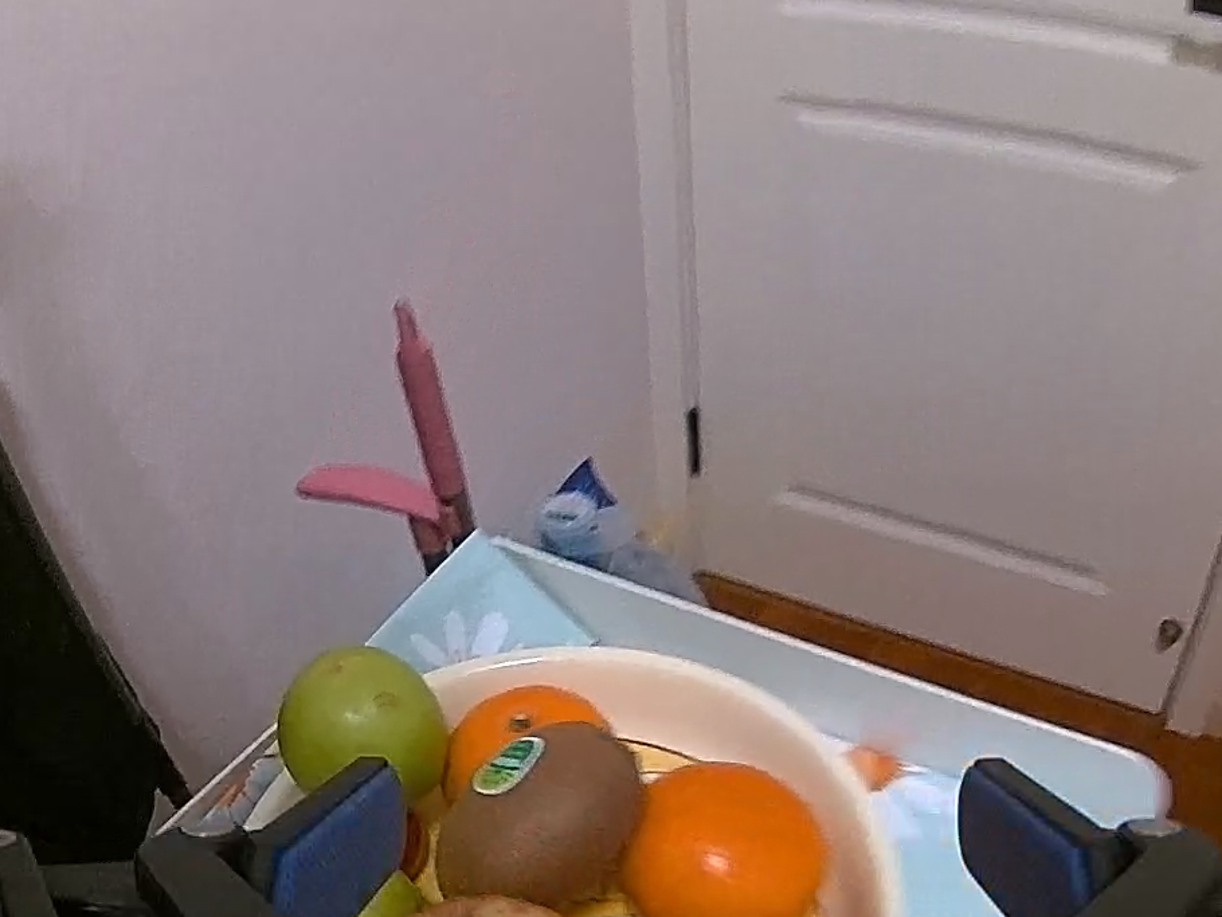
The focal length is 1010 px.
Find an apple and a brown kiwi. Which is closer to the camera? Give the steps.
Apple: at (351, 706), depth ≈ 28.0 cm
Brown kiwi: at (544, 822), depth ≈ 24.7 cm
Comparison: 24.7 < 28.0
Closer to the camera: brown kiwi
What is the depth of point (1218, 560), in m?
1.147
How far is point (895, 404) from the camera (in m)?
1.283
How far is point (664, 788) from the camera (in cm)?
28.1
